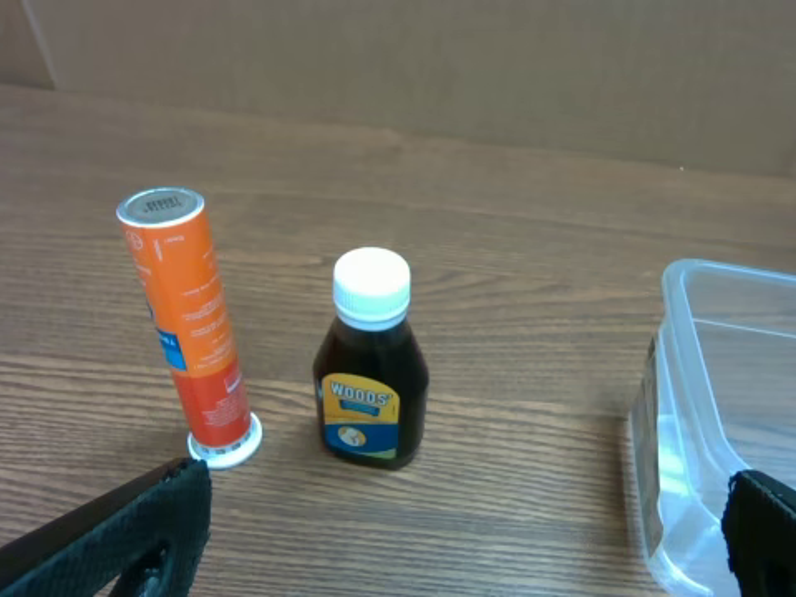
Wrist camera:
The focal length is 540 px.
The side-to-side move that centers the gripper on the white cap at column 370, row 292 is three centimetres left.
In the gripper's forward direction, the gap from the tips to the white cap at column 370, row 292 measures eleven centimetres.
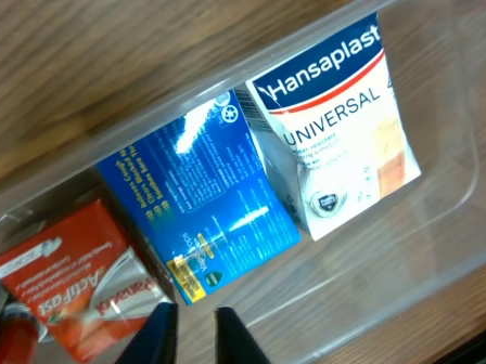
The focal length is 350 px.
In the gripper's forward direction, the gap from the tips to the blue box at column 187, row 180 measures ten centimetres.
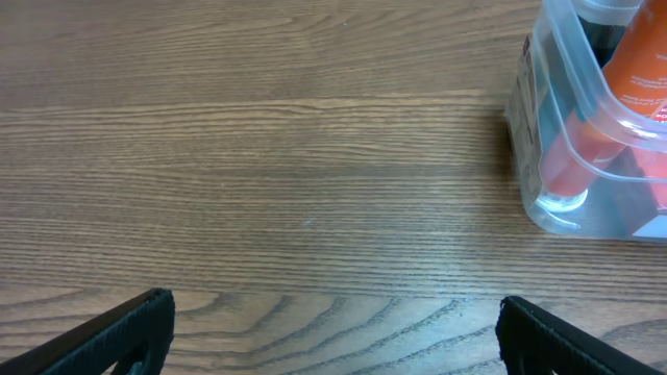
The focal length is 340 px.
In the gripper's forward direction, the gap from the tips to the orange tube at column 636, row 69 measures six centimetres.
